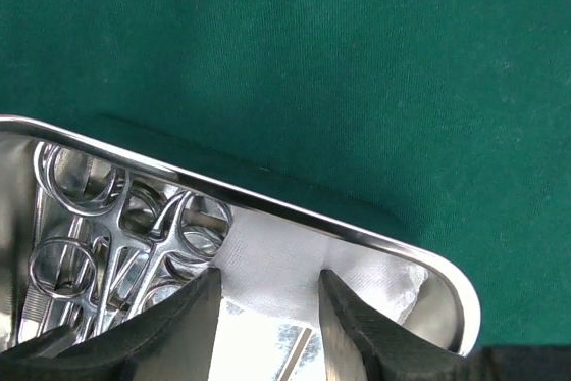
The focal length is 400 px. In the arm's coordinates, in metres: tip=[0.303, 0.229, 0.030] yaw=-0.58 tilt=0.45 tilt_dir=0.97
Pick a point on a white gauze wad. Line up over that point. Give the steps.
White gauze wad: at (279, 256)
Spot straight below the gripper: (268, 281)
Offset right in the image: about 0.005 m
Offset up in the image: about 0.012 m
Image right, in the arm's axes = (cos(yaw), sin(yaw)) = (cos(-0.58), sin(-0.58)) = (0.836, -0.548)
Image up, in the arm's axes = (-sin(yaw), cos(yaw)) = (0.548, 0.836)
Move = offset right * image right + offset up * image up = 0.005 * (0.836, -0.548) + 0.012 * (0.548, 0.836) = (0.011, 0.007) m
New position = tip + move = (0.303, 0.229) + (0.011, 0.007) = (0.314, 0.236) m
Distance to move = sqrt(0.011^2 + 0.007^2) = 0.013 m
Lined up before moving (within 0.02 m)? 0.013 < 0.02, so yes
